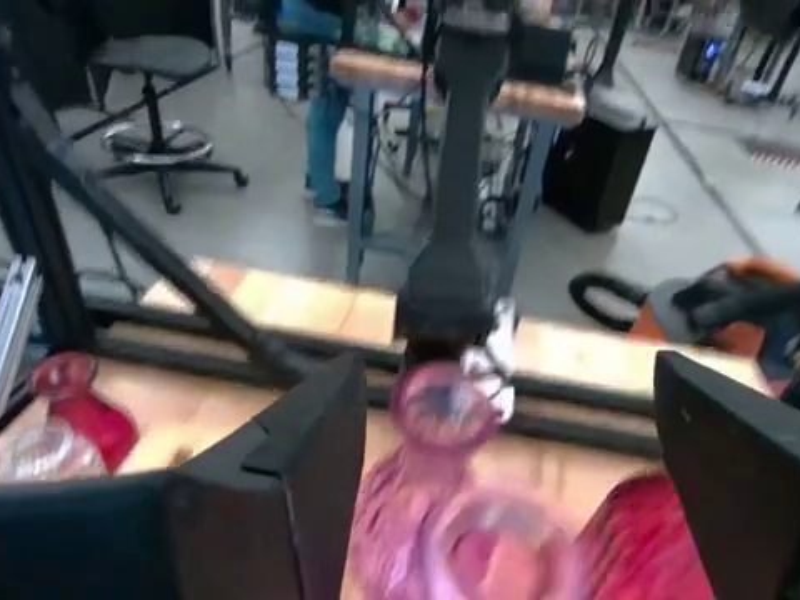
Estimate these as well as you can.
Question: Side offset from my fingertips to the red vase @ column 65, row 375, in m? Round it. Tell me briefly.
Answer: Something like 0.30 metres left.

